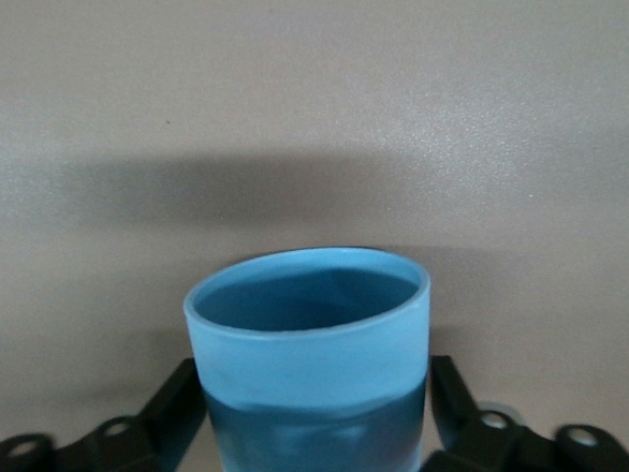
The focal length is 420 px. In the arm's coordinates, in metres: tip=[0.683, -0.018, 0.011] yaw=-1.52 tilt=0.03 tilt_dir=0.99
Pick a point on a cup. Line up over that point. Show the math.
Cup: pixel (311, 359)
Spot straight below the gripper: (318, 367)
Error right in the picture ≈ 0.002 m
Error up in the picture ≈ 0.027 m
Picture right, in the arm's axes = (cos(yaw), sin(yaw)) = (cos(-1.52), sin(-1.52)) = (0.051, -0.999)
Picture up, in the arm's axes = (-sin(yaw), cos(yaw)) = (0.999, 0.051)
Move = error right · picture right + error up · picture up = 0.002 · (0.051, -0.999) + 0.027 · (0.999, 0.051) = (0.027, -0.001) m
Target = tip + move = (0.683, -0.018) + (0.027, -0.001) = (0.710, -0.019) m
Distance to move = √(0.027² + (-0.001)²) = 0.027 m
Already lined up (within 0.02 m)? 0.027 ≥ 0.02, so no
